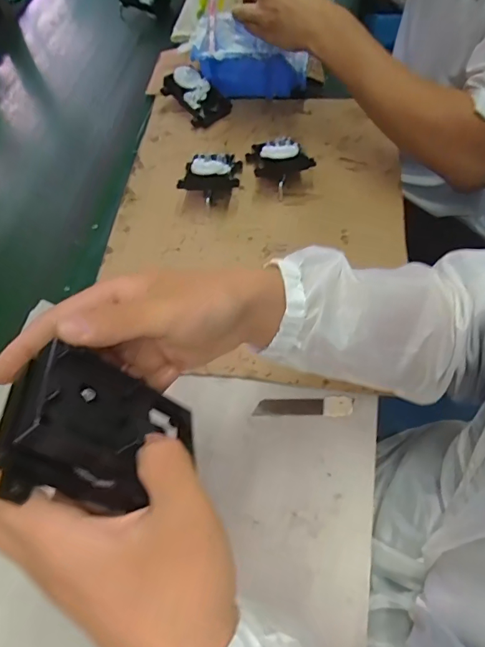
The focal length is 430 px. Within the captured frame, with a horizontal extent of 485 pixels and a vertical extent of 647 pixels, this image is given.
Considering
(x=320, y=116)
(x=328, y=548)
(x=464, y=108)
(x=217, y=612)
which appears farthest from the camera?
(x=320, y=116)

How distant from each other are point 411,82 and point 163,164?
357 millimetres

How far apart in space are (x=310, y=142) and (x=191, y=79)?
0.230m

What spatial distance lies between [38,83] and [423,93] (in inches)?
43.08

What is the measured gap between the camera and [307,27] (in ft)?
1.782

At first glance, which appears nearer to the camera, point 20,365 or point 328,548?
point 20,365

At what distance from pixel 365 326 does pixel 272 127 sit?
48.2 cm

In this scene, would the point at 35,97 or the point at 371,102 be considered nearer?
the point at 371,102

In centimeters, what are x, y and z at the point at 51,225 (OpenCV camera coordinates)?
(-27.7, -14.2, 62.4)

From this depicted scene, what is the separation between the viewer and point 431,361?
36.5 cm

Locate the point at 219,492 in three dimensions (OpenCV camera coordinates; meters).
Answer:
(-0.021, 0.157, 0.398)

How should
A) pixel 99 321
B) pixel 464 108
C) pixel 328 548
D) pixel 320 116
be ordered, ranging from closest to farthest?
pixel 99 321
pixel 328 548
pixel 464 108
pixel 320 116

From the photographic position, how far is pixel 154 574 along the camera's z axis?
181 millimetres

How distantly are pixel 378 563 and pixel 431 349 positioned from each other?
0.701 feet

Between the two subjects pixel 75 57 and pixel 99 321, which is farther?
pixel 75 57

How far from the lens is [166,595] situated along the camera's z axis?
179 millimetres

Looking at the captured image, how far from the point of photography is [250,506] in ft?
1.280

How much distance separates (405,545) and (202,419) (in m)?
0.227

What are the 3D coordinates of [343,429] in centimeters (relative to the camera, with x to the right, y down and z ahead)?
(10.0, 10.5, 42.7)

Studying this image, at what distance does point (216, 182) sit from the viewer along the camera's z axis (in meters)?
0.569

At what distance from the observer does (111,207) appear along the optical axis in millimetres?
625

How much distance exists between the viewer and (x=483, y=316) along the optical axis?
0.341 meters

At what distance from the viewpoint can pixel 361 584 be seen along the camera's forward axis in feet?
1.151
